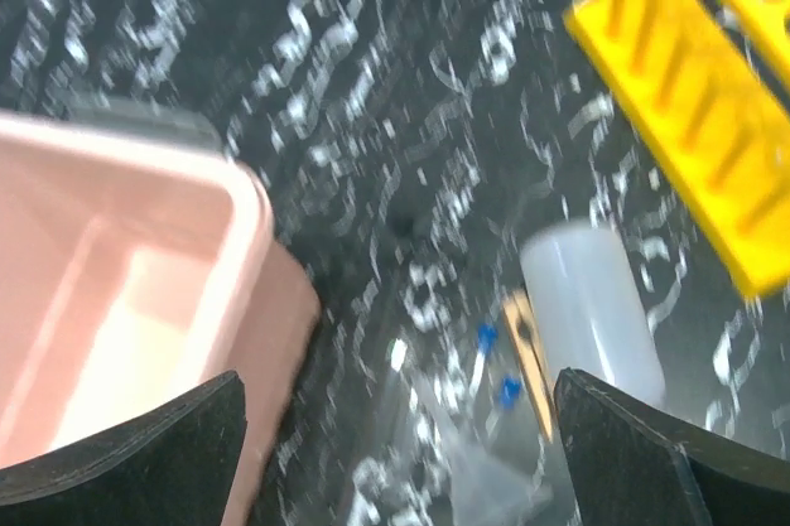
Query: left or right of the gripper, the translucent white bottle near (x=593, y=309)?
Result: right
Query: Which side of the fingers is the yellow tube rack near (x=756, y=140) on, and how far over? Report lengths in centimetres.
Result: right 22.1
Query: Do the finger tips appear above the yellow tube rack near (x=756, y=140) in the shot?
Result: no
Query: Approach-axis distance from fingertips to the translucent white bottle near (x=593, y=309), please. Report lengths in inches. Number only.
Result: 4.0
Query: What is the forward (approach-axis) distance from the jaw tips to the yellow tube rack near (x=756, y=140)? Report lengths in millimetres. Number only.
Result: 204
